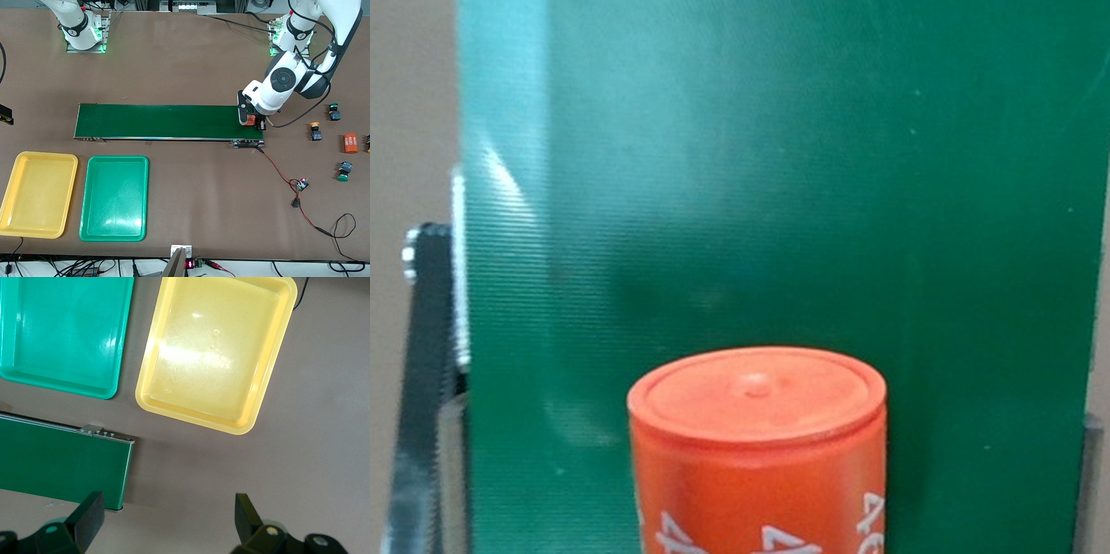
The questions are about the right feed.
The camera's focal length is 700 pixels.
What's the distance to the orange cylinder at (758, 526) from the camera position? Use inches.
~4.1 in
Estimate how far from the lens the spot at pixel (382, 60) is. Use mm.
~233 mm
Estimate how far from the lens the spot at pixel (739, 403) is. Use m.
~0.117 m
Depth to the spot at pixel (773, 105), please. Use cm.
~16.0 cm
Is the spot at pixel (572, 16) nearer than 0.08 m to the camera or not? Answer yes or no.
No
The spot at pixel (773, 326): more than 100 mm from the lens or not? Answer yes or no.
Yes
